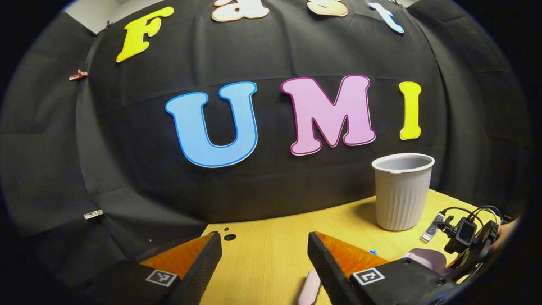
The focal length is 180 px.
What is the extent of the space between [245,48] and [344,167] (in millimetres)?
645

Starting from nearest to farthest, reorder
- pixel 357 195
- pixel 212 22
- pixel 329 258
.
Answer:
pixel 329 258 → pixel 212 22 → pixel 357 195

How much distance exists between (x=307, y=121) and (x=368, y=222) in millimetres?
483

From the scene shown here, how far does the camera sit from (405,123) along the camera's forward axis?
63.0cm

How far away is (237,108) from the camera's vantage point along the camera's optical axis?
0.597 meters

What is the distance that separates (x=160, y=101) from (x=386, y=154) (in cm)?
95.5

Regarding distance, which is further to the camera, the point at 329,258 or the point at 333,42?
the point at 333,42

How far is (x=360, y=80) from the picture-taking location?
1.934 ft

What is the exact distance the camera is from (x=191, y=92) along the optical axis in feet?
1.883

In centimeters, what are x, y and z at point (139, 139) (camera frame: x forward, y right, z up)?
(60.3, -54.9, 6.6)

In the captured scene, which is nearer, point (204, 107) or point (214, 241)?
point (214, 241)

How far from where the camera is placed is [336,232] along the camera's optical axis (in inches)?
21.47

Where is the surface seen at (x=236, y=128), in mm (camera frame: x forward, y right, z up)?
(614, -121, 96)

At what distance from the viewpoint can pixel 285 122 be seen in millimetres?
624

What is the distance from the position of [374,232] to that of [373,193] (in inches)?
11.17

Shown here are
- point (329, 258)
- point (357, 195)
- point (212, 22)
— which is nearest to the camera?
point (329, 258)

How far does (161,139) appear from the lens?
608 millimetres

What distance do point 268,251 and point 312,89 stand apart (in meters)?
0.655

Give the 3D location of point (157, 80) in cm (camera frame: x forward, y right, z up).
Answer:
(55.0, -44.1, 32.8)

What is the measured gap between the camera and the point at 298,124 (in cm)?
62.6

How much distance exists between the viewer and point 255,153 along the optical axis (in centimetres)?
64.9

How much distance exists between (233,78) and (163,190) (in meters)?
0.596

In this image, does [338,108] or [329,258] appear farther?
[338,108]
